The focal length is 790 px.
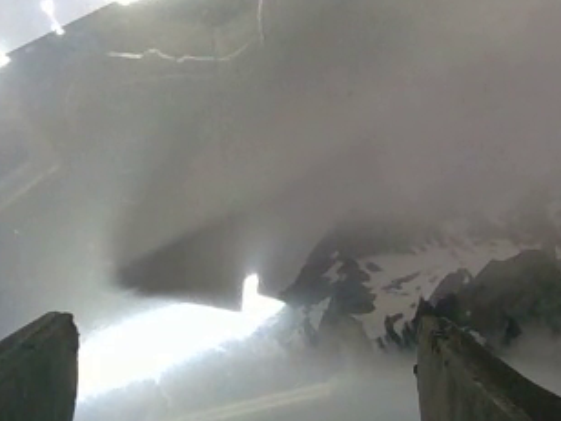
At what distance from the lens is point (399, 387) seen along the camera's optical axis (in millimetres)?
158

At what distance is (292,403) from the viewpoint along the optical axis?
0.164 meters

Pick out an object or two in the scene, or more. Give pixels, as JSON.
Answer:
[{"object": "glossy clear sheet", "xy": [35, 0]}]

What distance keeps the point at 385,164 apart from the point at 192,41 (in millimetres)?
42

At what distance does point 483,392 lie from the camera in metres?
0.102

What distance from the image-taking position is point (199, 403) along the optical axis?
0.554 ft

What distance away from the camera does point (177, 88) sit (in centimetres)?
14.7

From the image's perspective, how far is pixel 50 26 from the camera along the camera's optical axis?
0.486 ft

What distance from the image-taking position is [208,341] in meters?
0.163

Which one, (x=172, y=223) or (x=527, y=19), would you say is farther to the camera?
(x=172, y=223)

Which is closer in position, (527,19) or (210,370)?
(527,19)

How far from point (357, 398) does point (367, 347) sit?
0.039 ft

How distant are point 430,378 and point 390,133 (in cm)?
4.3

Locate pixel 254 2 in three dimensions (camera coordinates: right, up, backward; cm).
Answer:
(-0.5, 3.6, -13.9)

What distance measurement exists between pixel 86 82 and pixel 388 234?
64 millimetres

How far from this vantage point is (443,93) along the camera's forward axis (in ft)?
0.453

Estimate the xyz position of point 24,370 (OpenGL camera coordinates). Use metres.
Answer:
(-0.038, -0.024, -0.117)

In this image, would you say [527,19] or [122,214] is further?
[122,214]
